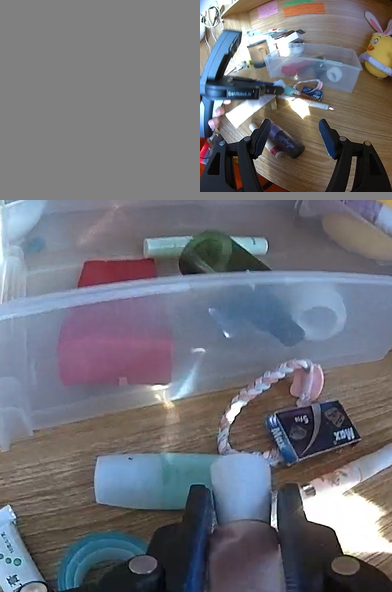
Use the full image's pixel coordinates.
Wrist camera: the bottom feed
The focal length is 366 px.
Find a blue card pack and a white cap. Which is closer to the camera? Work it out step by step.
Blue card pack: at (314, 430), depth: about 18.0 cm
White cap: at (241, 489), depth: about 11.0 cm
Comparison: 11.0 < 18.0
Closer: white cap
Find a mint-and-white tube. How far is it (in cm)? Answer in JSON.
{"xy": [156, 480], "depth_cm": 14.1}
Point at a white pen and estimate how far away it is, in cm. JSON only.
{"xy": [355, 471], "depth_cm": 17.1}
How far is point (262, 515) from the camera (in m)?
0.109
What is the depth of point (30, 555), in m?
0.112
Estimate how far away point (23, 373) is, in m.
0.119
